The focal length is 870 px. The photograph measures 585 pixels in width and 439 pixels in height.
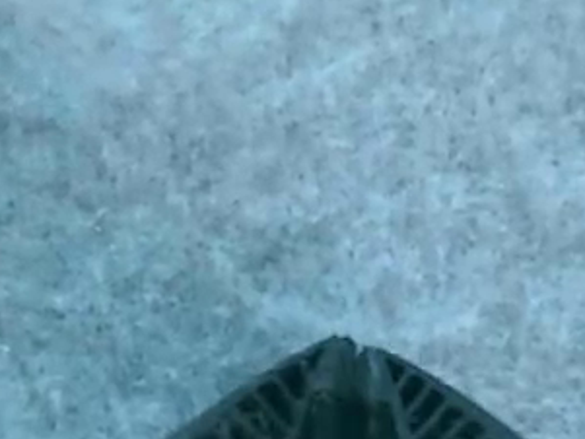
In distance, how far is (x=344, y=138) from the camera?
0.142 m

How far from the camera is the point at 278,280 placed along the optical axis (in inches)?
5.58

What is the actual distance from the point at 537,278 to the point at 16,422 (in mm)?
88

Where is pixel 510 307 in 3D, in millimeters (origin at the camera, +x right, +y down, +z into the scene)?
(34, 14, 134)

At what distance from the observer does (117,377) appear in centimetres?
14.7

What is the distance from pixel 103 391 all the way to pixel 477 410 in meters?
0.066

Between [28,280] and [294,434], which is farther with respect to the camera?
[28,280]

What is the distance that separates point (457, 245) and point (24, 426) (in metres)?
0.076

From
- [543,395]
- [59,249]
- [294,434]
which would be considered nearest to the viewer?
[294,434]

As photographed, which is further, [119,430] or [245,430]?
[119,430]

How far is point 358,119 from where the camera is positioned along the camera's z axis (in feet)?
0.465

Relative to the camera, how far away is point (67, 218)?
152mm

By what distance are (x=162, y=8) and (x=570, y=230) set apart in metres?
0.077

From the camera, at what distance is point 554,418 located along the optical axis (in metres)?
0.131

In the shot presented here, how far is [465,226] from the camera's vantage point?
0.447 feet

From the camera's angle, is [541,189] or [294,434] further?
[541,189]

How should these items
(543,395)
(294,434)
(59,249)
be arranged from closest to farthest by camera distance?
(294,434) < (543,395) < (59,249)

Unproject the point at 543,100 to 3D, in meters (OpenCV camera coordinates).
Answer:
(0.040, -0.019, 0.135)

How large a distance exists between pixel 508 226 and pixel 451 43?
31 millimetres

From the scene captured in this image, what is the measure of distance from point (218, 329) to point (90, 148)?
0.124 ft

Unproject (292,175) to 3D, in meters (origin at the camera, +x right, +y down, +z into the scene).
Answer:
(0.000, -0.007, 0.143)

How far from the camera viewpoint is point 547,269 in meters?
0.133

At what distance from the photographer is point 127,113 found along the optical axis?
5.95 inches
